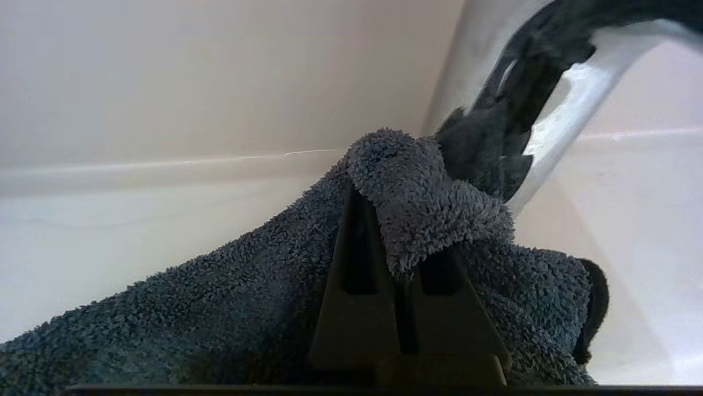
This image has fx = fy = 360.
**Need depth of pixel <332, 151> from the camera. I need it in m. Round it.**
0.22m.

